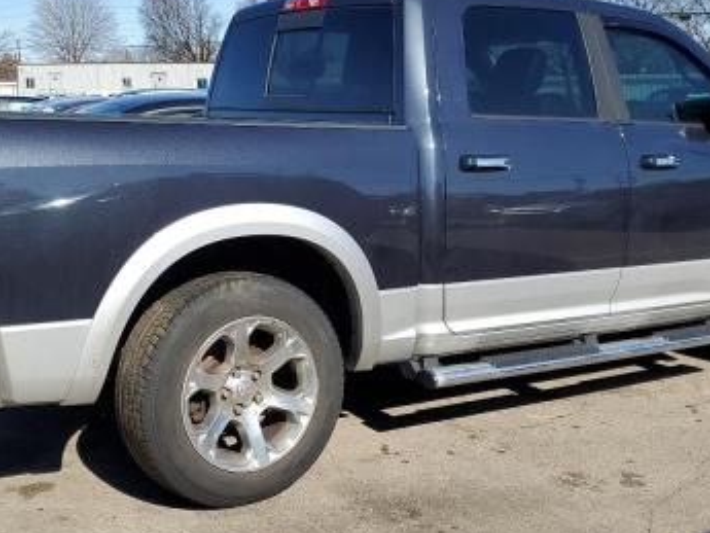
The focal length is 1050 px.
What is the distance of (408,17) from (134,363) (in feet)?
6.15

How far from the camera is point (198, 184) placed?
372cm

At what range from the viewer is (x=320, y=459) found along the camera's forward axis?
15.2ft

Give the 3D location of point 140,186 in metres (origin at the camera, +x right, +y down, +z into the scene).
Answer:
(-0.73, -0.27, 3.59)

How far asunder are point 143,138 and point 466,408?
96.6 inches

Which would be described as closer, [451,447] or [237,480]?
[237,480]

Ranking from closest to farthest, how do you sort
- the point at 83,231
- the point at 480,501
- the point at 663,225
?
1. the point at 83,231
2. the point at 480,501
3. the point at 663,225

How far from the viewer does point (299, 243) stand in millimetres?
4082

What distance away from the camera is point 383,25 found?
180 inches

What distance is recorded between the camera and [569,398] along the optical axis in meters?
5.56

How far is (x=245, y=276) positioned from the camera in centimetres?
395

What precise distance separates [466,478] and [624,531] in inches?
29.3

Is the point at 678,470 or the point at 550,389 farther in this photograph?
the point at 550,389

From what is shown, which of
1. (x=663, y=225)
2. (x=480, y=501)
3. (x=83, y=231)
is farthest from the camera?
(x=663, y=225)

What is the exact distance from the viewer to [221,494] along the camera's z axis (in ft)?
12.9

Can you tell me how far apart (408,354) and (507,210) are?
2.43 ft

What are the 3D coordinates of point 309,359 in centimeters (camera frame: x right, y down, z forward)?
(-18, 36, 407)

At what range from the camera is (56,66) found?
5701cm

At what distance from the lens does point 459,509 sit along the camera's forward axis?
409cm

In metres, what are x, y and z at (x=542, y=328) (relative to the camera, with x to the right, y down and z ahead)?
(0.84, 0.28, 4.78)

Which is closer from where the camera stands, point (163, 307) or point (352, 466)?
point (163, 307)

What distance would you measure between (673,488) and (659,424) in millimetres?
864

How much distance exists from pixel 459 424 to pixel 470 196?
129 centimetres
